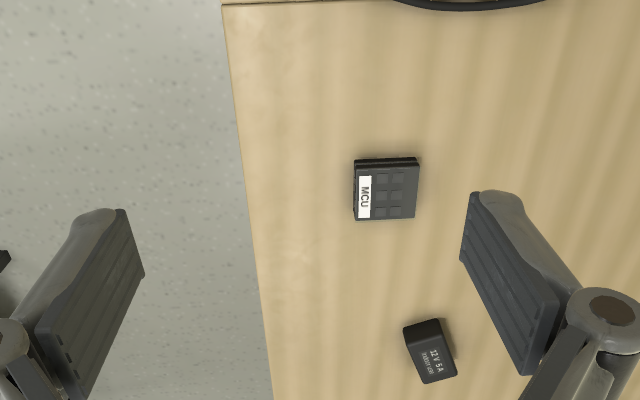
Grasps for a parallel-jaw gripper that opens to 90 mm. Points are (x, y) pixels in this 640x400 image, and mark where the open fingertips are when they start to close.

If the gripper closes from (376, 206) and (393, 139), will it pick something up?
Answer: No

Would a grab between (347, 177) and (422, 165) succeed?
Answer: Yes

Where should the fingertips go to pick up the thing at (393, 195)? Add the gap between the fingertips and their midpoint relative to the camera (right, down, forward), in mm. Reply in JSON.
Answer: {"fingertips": [[344, 188], [422, 185]], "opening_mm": 90, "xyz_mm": [73, -15, 526]}

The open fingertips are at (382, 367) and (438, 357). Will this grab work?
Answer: No

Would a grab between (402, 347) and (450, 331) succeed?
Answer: Yes

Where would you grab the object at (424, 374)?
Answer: [[404, 353], [453, 339]]

